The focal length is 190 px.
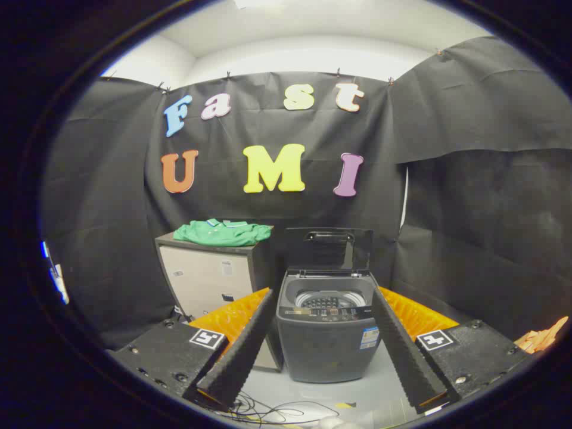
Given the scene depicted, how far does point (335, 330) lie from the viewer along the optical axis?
496 mm

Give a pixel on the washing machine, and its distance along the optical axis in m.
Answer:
(328, 333), 0.503 m

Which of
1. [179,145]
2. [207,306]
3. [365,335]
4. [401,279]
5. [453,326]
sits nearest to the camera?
[453,326]

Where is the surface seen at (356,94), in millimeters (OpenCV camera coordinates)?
(402, -912, 952)

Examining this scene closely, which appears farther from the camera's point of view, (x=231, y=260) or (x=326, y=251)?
(x=326, y=251)

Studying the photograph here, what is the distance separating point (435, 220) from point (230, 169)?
1178mm

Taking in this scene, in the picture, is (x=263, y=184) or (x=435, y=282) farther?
(x=263, y=184)

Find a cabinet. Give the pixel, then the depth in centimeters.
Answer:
(209,280), 57.7 centimeters

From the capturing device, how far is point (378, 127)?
38.81 inches

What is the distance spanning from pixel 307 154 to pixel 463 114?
870 mm

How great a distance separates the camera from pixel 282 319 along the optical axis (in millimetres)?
540

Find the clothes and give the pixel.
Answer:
[222,233]

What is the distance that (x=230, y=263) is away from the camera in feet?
1.805

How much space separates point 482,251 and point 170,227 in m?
1.768

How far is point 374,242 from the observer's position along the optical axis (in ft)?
3.503

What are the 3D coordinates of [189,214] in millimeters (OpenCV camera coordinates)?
(-657, -4, 1167)

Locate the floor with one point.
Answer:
(358, 392)

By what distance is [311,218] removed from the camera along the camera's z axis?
3.720 feet

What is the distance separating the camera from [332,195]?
1.100 metres

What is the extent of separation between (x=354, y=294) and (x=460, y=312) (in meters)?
0.551

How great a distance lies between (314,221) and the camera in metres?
1.135
